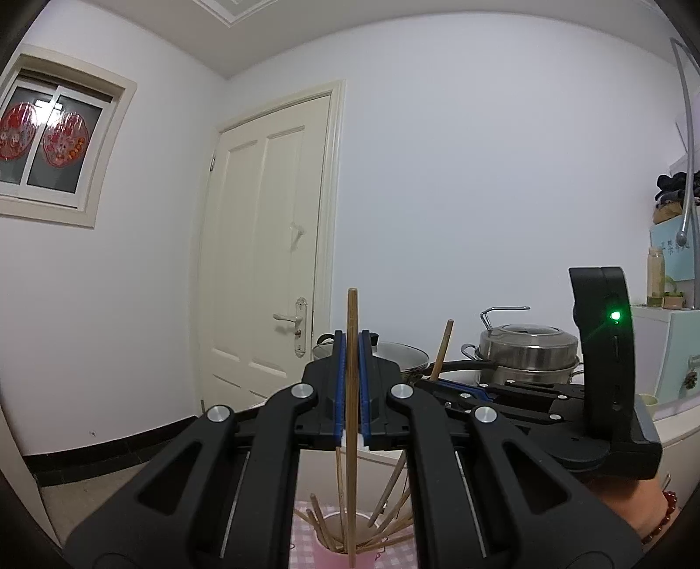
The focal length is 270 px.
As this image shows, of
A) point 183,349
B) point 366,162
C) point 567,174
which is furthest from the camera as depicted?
point 183,349

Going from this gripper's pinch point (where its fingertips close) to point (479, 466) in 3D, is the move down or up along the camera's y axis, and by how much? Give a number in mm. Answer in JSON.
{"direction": "down", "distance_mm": 16}

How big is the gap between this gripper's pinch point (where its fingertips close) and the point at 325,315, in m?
0.941

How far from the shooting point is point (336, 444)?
67 millimetres

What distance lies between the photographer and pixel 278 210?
1.193 m

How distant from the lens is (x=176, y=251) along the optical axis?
1.369m

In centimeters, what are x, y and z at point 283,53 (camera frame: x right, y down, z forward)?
(-45.9, -143.0, 131.9)

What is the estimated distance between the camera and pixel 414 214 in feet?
3.083

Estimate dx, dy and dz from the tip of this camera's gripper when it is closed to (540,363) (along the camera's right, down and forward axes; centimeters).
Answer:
(40.4, 16.7, 32.5)

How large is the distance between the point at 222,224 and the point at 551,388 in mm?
1518

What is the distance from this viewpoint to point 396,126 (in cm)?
98.6

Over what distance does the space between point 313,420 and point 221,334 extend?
1464 millimetres

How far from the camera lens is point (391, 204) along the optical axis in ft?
3.204

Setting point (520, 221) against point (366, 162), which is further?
point (366, 162)

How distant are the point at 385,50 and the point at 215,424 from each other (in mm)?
1526

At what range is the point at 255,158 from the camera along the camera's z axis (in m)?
1.294

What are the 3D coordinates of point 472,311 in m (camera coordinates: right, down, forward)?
(0.401, 0.137, 0.838)

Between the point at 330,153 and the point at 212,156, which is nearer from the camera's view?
the point at 330,153

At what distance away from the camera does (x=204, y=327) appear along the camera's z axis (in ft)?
4.537

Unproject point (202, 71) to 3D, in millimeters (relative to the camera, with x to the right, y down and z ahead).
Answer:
(-1063, -1408, 1304)

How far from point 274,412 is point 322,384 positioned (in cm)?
2.1

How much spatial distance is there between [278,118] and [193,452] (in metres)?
1.531

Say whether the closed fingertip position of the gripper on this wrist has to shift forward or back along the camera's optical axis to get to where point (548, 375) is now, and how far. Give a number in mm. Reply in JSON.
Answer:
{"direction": "forward", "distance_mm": 311}

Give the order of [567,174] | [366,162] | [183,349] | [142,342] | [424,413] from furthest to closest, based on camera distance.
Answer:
[183,349], [142,342], [366,162], [567,174], [424,413]

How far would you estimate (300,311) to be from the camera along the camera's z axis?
3.617ft

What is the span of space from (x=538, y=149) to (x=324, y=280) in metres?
0.987

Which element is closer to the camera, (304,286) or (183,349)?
(304,286)
